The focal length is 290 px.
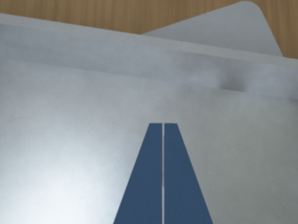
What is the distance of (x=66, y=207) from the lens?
20.2 centimetres

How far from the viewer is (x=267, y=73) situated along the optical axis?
17.6cm

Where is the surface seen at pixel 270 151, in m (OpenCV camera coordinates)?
(0.094, 0.030, 0.217)

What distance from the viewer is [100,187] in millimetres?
205

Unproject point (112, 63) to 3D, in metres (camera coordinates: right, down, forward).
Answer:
(-0.024, -0.033, 0.196)

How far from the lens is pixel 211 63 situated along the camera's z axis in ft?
0.56

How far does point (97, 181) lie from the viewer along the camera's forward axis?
20.6 centimetres

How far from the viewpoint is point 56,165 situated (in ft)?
0.68

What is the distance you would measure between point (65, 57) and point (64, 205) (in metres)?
0.10

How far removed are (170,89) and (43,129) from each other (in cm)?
9.7

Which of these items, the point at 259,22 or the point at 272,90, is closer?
the point at 272,90

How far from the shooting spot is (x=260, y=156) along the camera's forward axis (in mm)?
216

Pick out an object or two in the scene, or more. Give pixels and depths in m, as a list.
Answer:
- bin (94, 104): 0.215 m

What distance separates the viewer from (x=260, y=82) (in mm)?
195

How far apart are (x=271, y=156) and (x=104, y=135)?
128 mm

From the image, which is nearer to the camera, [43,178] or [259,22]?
[43,178]

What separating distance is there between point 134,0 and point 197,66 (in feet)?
0.30
